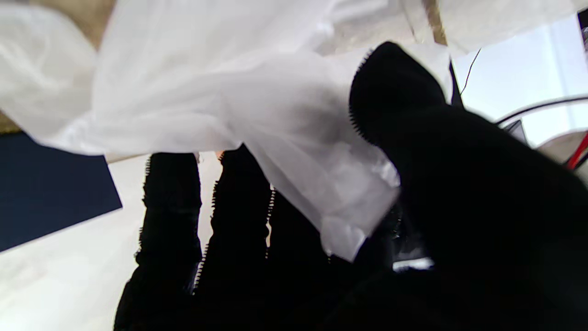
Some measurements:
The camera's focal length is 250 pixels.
Q: Is pixel column 563, row 49 less than 190 cm away from where the picture was taken?
a. No
b. Yes
A: b
Q: If you measured from the camera, would pixel column 528, row 52 or pixel column 99, row 243 be closer?
a. pixel column 528, row 52
b. pixel column 99, row 243
A: b
Q: Pixel column 29, row 235 — depth?
a. 16 cm
b. 10 cm
c. 6 cm
d. 27 cm
A: a
Q: If you stretched a string from pixel column 563, row 49 straight to pixel column 99, row 243, how long would it be?
a. 896 cm
b. 1966 cm
c. 408 cm
d. 186 cm
A: d
Q: Not the pixel distance, the real one: how far is pixel column 528, row 52 from pixel column 130, row 214?
a. 607 cm
b. 251 cm
c. 390 cm
d. 162 cm
A: d
Q: I want to know how far pixel column 118, row 293 is from the camera.
a. 51 cm
b. 107 cm
A: a
Q: Calculate the distance from pixel column 29, row 235 to pixel column 118, row 293.
a. 469 cm
b. 45 cm
c. 215 cm
d. 98 cm
A: b
